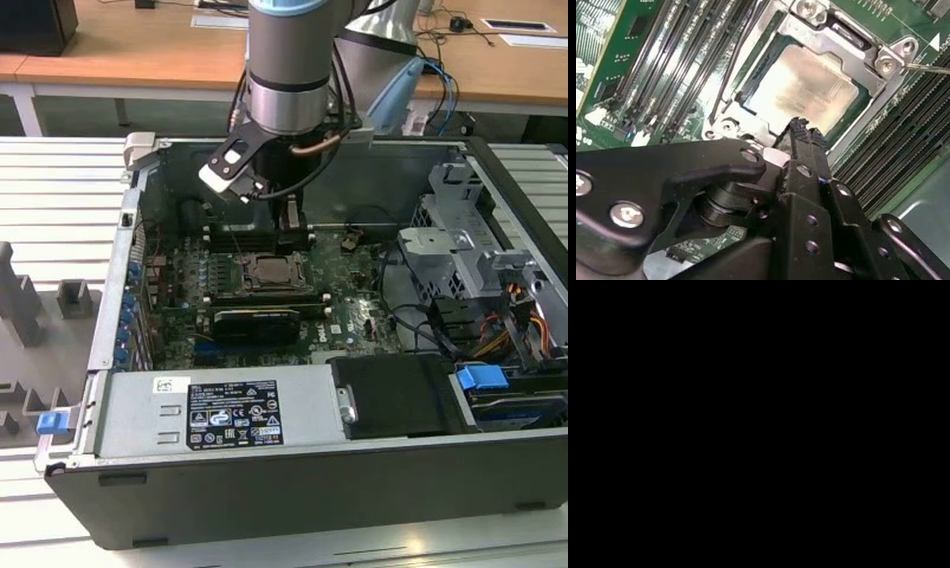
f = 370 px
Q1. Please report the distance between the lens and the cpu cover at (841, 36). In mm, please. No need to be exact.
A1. about 168 mm

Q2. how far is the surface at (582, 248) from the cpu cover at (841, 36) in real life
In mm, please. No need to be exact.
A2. about 141 mm

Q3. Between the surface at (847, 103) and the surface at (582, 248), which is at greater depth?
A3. the surface at (847, 103)

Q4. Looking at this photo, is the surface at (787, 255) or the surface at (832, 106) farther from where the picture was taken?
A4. the surface at (832, 106)

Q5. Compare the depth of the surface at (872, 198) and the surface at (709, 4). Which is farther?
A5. the surface at (872, 198)

